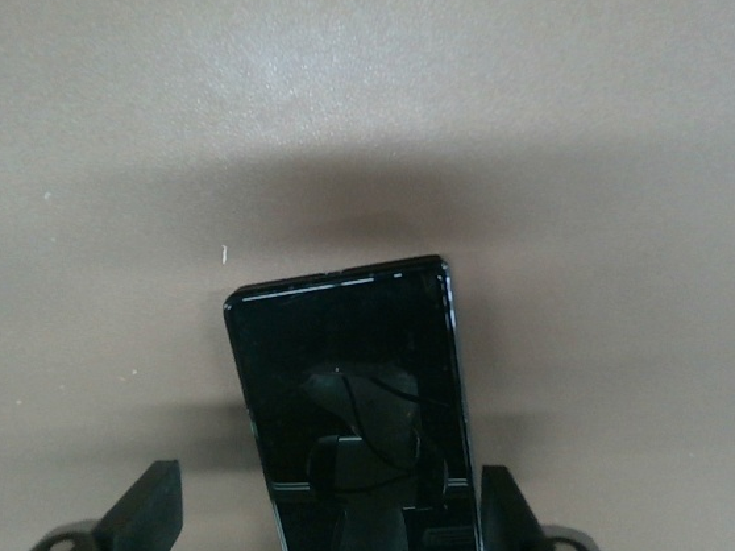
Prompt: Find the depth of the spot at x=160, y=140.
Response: I'd estimate 0.154 meters.

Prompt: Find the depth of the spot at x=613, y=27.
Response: I'd estimate 0.146 meters.

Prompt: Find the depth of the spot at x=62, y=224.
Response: I'd estimate 0.161 meters.

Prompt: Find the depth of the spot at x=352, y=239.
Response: I'd estimate 0.162 meters.

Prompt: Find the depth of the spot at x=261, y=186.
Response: I'd estimate 0.158 meters.

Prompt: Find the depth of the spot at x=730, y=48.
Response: I'd estimate 0.148 meters.

